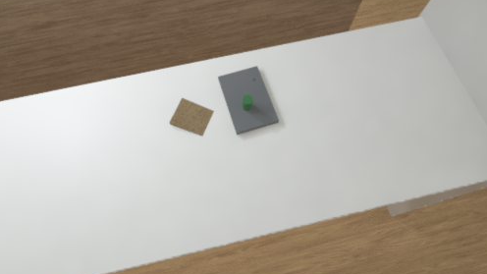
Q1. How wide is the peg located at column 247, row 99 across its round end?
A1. 0.03 m

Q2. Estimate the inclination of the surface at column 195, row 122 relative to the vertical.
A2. 81°

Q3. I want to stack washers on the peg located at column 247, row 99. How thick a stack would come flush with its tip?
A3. 0.05 m

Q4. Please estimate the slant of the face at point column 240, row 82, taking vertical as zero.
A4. 90°

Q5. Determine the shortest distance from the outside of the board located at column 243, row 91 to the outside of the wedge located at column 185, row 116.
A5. 0.04 m

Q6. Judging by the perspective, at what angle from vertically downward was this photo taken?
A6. 21°

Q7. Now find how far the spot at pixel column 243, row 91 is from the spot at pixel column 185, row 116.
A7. 0.19 m

